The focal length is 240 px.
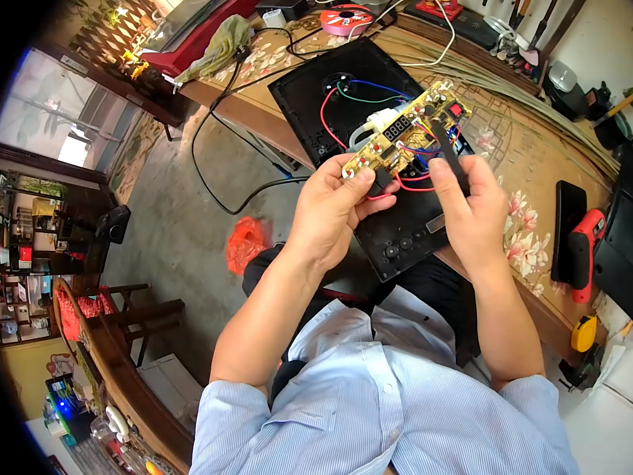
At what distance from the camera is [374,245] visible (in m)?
0.295

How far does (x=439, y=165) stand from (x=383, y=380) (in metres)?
0.257

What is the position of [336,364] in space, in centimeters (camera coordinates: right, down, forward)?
(2.2, 16.9, 29.4)

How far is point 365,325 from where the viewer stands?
1.245 ft

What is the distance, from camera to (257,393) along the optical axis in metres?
0.263

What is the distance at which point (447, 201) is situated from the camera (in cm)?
19.2

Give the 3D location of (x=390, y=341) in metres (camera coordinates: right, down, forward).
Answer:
(0.112, 0.164, 0.347)

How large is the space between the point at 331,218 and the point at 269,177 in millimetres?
1035

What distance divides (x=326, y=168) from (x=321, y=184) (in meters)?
0.022

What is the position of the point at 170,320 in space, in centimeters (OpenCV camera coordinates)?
(-98.7, 53.2, 134.2)

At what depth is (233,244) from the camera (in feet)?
3.739

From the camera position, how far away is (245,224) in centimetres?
113.1

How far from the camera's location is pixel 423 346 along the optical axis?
1.148 feet

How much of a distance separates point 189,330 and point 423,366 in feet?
4.688

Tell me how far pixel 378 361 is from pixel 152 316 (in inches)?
71.28

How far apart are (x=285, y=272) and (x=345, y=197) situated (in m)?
0.095

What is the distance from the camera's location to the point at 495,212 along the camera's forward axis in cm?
17.1

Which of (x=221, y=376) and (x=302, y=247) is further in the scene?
(x=221, y=376)

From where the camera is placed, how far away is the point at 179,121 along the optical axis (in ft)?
4.410

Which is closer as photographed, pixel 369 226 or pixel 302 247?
pixel 302 247
